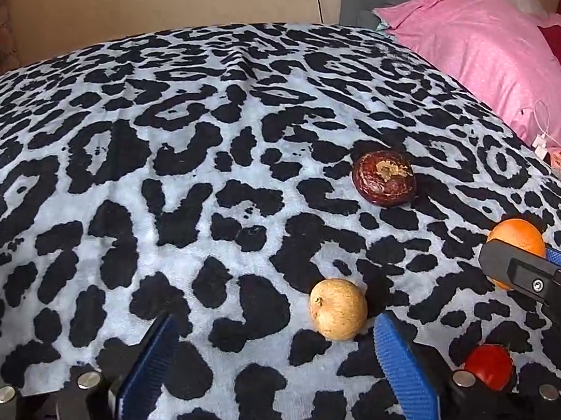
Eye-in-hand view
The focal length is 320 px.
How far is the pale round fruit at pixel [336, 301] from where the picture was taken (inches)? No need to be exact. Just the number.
5
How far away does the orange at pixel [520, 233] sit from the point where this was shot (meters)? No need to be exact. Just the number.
0.13
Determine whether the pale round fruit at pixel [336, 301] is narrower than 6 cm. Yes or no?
Yes
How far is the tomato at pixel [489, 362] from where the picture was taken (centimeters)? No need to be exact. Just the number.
12
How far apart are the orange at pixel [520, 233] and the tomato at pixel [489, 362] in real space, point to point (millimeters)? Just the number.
67
